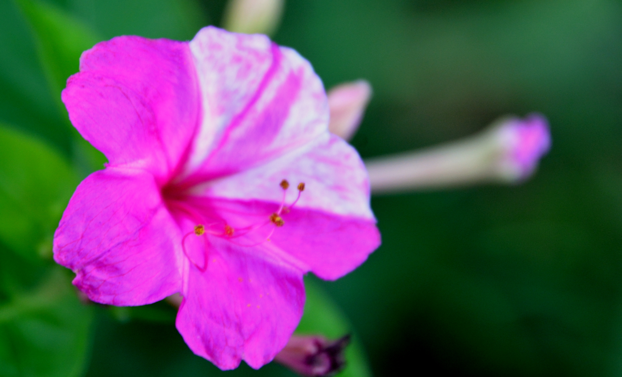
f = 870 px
Along the viewing direction, how far away is the pink petal at column 315, row 214?
A) 6.7 centimeters
B) 53.5 centimeters
C) 13.4 centimeters
D) 26.7 centimeters
-> A
Could you tell me the width of the pink petal at column 315, row 214? In cm, please.
-> 1.4 centimeters.
Distance of the white and pink streaked petal at column 310, row 168 from the lens?
A) 6.8 centimeters
B) 3.5 centimeters
C) 13.3 centimeters
-> A
Q: distance between the pink petal at column 315, row 214 and the white and pink streaked petal at column 310, row 168? In cm, please.
-> 0.4 centimeters.
